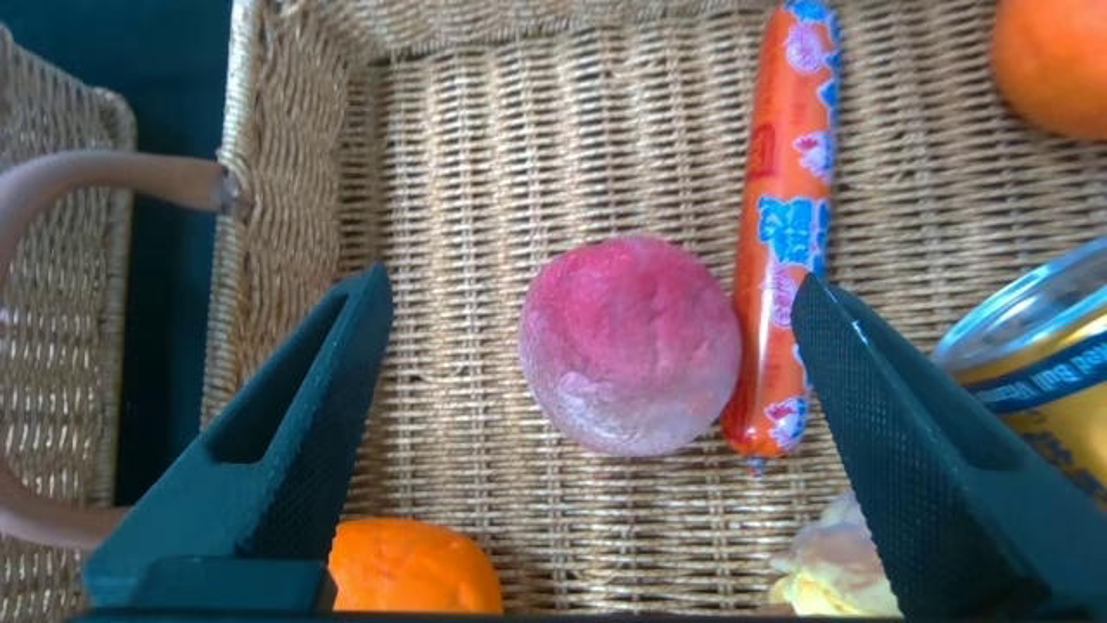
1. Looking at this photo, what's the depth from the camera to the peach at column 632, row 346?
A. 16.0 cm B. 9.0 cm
A
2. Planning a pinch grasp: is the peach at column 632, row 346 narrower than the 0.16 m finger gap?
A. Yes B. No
A
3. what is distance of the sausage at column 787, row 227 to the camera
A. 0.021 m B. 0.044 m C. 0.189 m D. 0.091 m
C
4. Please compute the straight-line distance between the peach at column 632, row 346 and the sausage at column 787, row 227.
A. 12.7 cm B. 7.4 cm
B
